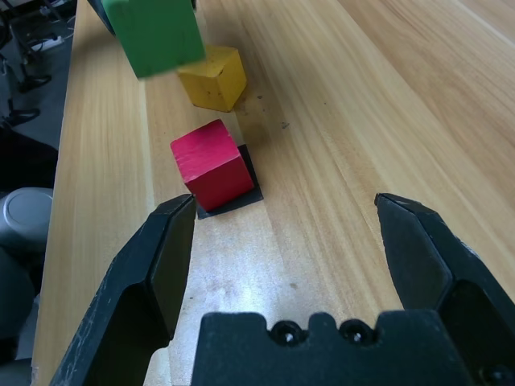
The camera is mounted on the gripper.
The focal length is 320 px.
Which of the yellow cube and the green block at pixel (x=158, y=32) is at the front, depth-wise? Answer: green block
camera to the red block at pixel (x=213, y=170) distance pls
Give it in cm. No need to be exact. Leave out the unit. Answer: 21
How wide should I open the fingers to get around the red block at pixel (x=213, y=170) in cm? No need to be exact. Leave out the unit. Answer: 4
